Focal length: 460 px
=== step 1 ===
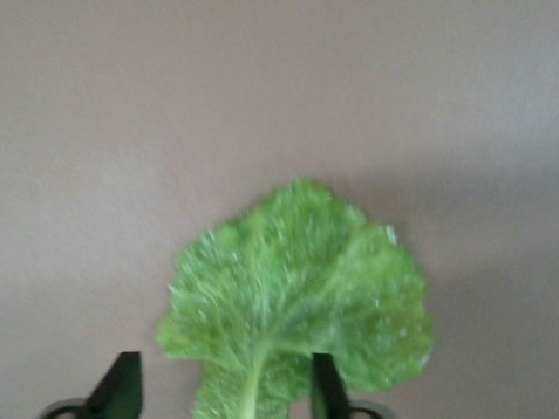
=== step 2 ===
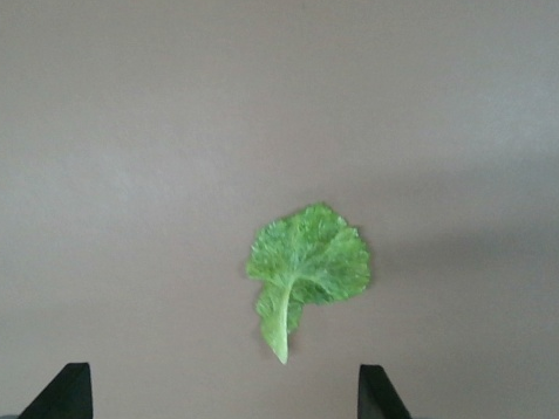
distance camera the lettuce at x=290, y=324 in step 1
About 22.0 centimeters
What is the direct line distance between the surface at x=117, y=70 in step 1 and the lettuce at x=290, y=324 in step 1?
About 15.9 centimeters
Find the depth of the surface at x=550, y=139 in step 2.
About 49.8 centimeters
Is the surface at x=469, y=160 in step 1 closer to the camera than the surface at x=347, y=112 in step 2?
Yes
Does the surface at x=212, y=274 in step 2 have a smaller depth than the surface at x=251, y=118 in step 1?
No
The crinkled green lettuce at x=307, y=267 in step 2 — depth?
About 49.2 centimeters
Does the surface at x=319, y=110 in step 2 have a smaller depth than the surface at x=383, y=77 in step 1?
No
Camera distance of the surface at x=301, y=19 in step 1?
About 23.7 centimeters
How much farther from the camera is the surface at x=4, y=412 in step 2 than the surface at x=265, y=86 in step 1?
28.8 centimeters
